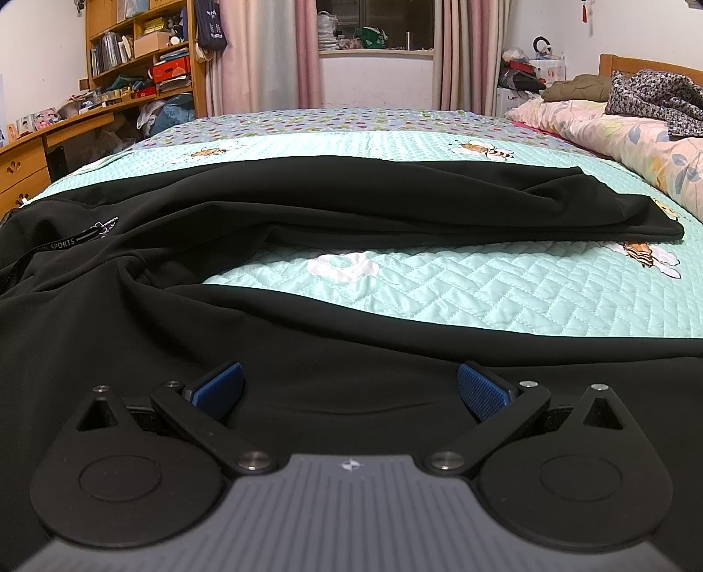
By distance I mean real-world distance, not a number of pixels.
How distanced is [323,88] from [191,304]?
233.2 centimetres

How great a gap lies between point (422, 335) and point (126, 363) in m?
0.13

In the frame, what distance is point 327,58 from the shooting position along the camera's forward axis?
74.36 inches

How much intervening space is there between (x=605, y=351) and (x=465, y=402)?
0.300 feet

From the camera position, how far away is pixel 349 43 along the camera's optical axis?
6.451ft

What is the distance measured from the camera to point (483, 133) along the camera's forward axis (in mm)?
850

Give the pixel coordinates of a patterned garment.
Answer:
[650,101]

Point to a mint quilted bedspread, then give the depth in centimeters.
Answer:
(505,286), 19.9 centimeters

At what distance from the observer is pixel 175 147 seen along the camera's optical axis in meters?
0.74

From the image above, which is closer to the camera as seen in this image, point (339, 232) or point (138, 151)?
point (339, 232)

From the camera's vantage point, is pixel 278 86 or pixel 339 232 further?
pixel 278 86

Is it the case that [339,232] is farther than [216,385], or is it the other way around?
[339,232]

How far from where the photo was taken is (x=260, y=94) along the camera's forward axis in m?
1.90

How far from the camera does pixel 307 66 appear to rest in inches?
73.27

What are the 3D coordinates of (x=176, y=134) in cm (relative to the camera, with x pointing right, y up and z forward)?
(-64.4, 55.4, 99.5)

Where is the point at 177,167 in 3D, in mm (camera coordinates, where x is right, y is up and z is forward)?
(-326, 221, 528)

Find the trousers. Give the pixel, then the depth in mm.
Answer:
[307,207], 231 mm

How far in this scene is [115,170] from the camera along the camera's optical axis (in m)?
0.60

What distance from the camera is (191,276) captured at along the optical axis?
20.0cm

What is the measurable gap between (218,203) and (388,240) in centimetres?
12.5
